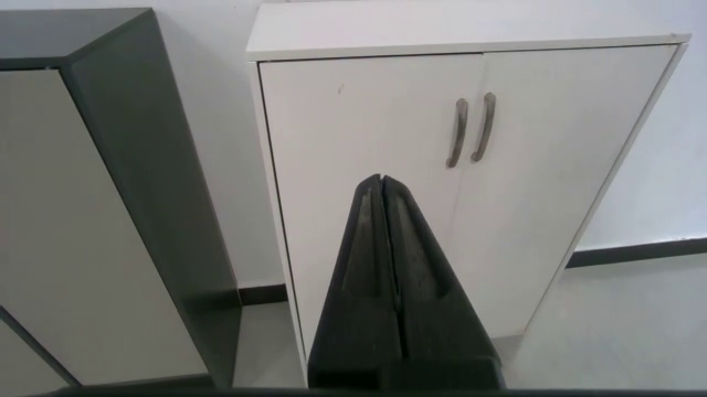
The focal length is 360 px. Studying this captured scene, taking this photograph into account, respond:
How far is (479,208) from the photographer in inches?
19.97

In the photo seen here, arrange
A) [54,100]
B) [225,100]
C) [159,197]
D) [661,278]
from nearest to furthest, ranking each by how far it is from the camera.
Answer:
1. [54,100]
2. [159,197]
3. [225,100]
4. [661,278]

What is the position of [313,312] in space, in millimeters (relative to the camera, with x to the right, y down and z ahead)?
(-64, 178, 585)

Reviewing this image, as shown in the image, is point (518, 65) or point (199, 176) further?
point (199, 176)

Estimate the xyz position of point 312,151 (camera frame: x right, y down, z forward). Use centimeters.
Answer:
(-4.6, -5.9, 40.9)

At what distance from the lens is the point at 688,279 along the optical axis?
3.256ft

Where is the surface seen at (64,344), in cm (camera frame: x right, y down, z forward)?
(-45.4, 22.3, 56.3)

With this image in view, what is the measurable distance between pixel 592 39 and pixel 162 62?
0.57 m

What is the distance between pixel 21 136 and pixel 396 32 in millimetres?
396

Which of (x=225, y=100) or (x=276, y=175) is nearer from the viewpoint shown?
(x=276, y=175)

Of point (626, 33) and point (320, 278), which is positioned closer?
point (626, 33)

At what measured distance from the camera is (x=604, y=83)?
0.41 m

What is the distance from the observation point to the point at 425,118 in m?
0.40

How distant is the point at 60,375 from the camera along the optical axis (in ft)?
1.99

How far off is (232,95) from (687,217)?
1215mm

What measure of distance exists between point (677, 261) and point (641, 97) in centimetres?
89.5

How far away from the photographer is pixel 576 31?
389 mm

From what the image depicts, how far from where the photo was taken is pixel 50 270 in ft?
1.53

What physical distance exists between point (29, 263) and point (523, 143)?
642 millimetres

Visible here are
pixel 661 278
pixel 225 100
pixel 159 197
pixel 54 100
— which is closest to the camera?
pixel 54 100

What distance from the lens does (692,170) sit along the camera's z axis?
2.860 ft

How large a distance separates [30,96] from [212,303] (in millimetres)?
468

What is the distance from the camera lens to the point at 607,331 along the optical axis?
879mm
